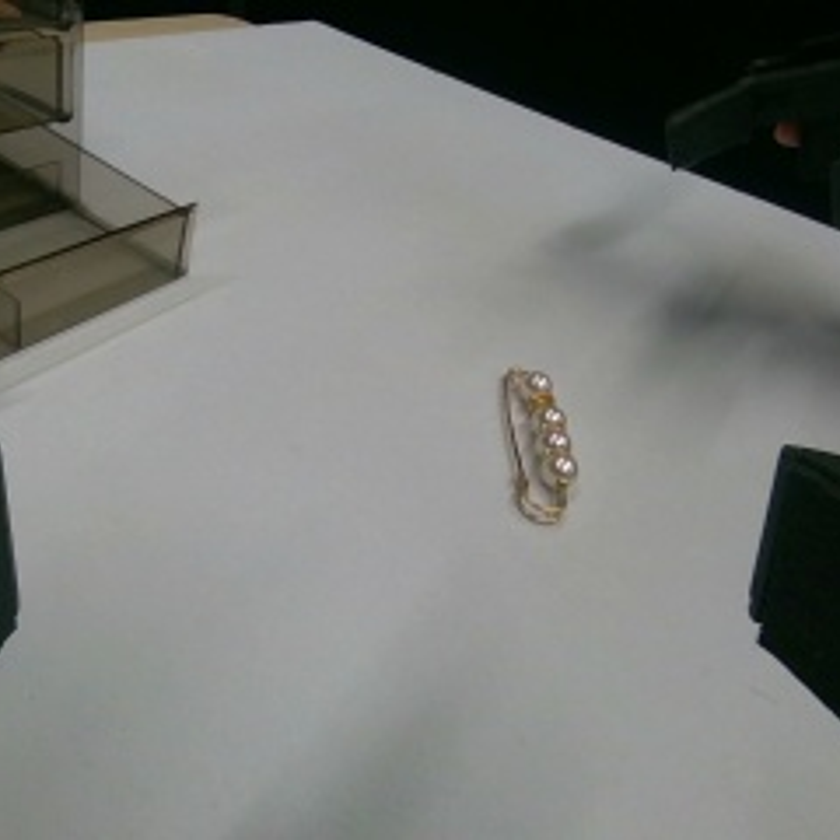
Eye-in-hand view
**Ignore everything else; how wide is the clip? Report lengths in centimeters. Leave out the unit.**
1.8

